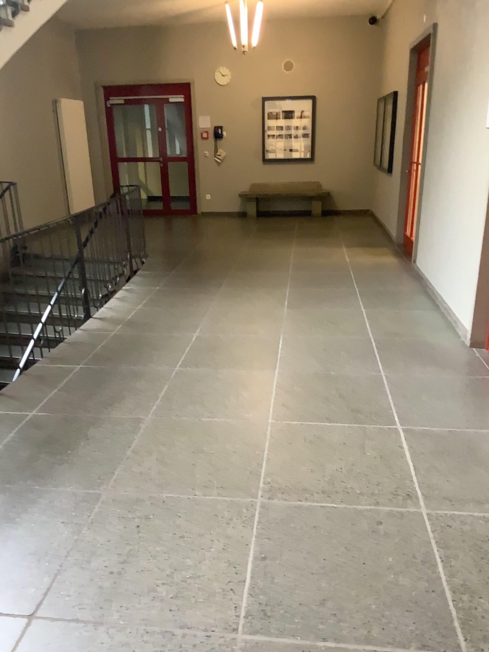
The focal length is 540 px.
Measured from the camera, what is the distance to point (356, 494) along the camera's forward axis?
235 cm

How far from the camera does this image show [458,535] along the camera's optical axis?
2094 mm

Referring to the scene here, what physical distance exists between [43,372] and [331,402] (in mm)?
1937

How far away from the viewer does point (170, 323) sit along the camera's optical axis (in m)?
4.48

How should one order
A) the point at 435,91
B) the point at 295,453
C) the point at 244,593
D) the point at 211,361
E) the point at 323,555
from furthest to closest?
1. the point at 435,91
2. the point at 211,361
3. the point at 295,453
4. the point at 323,555
5. the point at 244,593

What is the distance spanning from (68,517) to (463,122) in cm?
397

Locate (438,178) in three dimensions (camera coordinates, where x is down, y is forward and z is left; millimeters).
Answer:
(-1286, 4938, -1780)

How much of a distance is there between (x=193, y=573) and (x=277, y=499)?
526 millimetres

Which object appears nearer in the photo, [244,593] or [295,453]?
[244,593]

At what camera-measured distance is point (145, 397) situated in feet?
10.8

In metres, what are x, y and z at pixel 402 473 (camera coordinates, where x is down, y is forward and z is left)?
(0.71, 2.48, -0.73)

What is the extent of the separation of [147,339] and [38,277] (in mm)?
915

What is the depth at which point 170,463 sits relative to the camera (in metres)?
2.62

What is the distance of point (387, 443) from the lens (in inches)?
108

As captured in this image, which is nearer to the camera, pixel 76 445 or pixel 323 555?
pixel 323 555

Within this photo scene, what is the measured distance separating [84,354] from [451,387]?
2.52m

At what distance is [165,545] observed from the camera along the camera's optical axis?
6.85 ft

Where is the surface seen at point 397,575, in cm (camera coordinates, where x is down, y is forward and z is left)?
(91, 191, -55)

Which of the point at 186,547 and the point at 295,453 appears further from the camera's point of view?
the point at 295,453

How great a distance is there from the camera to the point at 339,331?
426cm

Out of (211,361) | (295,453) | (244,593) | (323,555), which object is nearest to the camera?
(244,593)

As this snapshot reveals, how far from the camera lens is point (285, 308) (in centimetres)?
479

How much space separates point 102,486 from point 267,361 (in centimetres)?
160
